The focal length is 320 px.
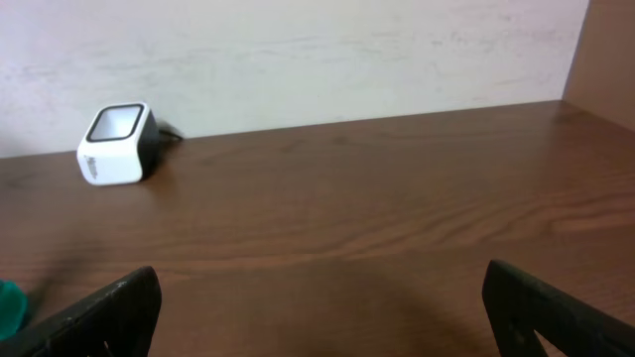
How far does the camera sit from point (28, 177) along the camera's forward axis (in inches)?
20.66

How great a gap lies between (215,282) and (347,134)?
349 millimetres

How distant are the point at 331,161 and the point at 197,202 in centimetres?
19.9

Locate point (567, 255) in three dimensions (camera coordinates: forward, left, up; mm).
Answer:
(302, -239, -74)

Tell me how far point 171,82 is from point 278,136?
0.667 ft

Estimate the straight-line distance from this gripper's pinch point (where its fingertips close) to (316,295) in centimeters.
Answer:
20.4

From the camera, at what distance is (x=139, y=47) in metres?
0.516

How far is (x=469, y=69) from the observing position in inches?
22.95

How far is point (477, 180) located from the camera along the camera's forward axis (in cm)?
41.6

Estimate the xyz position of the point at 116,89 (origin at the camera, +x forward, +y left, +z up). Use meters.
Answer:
(0.546, 0.339, 0.150)

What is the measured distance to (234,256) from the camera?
1.099 ft

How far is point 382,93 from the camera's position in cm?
59.1

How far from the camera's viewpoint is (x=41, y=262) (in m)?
0.349

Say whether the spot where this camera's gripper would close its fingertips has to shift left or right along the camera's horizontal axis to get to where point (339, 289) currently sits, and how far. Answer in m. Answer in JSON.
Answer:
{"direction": "right", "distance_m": 0.023}

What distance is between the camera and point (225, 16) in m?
0.504

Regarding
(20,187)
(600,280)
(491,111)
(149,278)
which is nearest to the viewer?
(149,278)

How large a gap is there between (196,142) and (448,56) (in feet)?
1.569

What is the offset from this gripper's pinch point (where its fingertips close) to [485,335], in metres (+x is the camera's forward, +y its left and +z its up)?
(0.147, -0.130, -0.086)

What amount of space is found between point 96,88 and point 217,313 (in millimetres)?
475

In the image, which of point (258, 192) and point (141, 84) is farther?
point (141, 84)

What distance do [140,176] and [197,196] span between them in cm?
10.8

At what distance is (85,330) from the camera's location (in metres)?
0.066

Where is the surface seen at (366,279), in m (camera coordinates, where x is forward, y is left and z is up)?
(0.297, -0.048, -0.094)

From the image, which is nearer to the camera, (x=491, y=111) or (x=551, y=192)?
(x=551, y=192)

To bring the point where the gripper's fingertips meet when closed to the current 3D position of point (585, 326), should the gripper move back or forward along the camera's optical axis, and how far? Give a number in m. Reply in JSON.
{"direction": "back", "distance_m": 0.033}

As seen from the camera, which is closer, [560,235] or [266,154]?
[560,235]

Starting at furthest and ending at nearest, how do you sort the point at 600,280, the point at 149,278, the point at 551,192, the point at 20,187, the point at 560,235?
the point at 20,187 → the point at 551,192 → the point at 560,235 → the point at 600,280 → the point at 149,278
